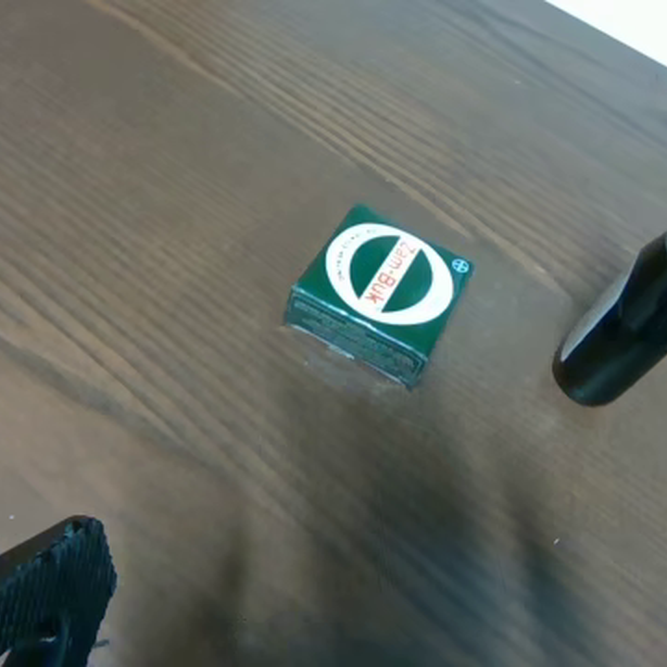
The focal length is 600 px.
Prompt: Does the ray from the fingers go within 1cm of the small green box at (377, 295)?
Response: no

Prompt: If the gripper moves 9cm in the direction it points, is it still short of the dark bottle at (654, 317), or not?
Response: yes

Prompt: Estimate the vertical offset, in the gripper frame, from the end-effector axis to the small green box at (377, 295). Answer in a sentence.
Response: For the arm to point straight at the small green box at (377, 295), its up/down shift in the end effector's frame is 2cm down.

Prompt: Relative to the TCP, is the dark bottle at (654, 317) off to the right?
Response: yes

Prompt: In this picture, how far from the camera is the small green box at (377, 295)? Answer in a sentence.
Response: The small green box at (377, 295) lies at roughly 25cm from the camera.

